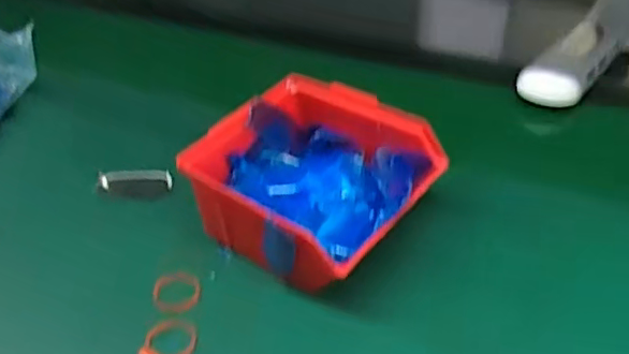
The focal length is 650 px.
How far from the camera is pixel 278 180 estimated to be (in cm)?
44.8

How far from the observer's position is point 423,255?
1.438 ft

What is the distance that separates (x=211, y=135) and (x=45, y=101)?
0.256 metres

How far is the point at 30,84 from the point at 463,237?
40.4cm

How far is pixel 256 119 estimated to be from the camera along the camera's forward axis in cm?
46.0

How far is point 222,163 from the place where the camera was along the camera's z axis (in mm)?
430

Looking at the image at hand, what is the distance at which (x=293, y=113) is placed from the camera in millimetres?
473

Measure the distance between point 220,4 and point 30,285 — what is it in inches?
39.65

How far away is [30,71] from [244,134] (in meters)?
0.261

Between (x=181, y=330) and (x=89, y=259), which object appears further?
(x=89, y=259)

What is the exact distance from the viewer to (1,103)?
1.886ft

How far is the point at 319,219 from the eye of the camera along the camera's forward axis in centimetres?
42.9

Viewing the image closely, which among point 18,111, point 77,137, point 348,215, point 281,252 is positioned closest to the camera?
point 281,252

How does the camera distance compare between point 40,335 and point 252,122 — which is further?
point 40,335

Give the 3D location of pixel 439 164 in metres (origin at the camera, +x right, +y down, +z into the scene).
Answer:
(0.082, -0.008, 0.426)

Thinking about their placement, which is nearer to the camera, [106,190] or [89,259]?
[106,190]

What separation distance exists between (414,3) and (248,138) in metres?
0.863

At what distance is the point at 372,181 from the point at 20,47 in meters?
0.350

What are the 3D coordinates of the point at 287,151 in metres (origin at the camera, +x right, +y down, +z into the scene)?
(-0.020, -0.018, 0.476)

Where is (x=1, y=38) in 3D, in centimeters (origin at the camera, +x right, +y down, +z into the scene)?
(-27.4, -12.2, 57.2)

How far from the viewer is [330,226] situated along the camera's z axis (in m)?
0.425

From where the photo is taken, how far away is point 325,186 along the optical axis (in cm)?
44.2

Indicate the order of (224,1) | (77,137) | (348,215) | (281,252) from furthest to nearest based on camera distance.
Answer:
(224,1), (77,137), (348,215), (281,252)
